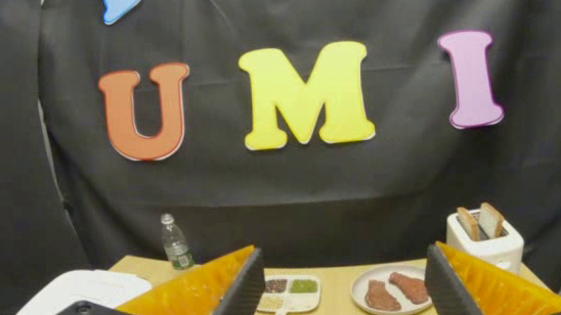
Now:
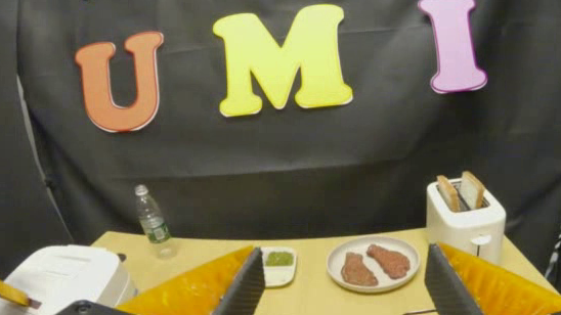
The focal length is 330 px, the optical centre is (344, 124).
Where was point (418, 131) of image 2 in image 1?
[437, 165]
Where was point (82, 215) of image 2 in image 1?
[101, 238]
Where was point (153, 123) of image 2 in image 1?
[177, 153]
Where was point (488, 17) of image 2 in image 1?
[504, 53]
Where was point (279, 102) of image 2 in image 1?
[304, 137]
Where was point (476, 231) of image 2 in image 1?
[495, 258]
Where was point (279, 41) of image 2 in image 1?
[304, 77]
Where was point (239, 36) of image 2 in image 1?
[264, 71]
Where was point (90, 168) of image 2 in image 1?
[112, 194]
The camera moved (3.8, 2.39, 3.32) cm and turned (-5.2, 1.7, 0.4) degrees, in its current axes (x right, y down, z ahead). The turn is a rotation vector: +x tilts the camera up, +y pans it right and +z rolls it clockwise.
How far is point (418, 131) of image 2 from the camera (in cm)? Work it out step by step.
In image 1: (437, 165)
Lens distortion: too large to triangulate
Depth by eye ≈ 91.9 cm
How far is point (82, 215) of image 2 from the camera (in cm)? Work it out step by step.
In image 1: (101, 238)
Lens distortion: too large to triangulate
Depth by eye ≈ 83.5 cm
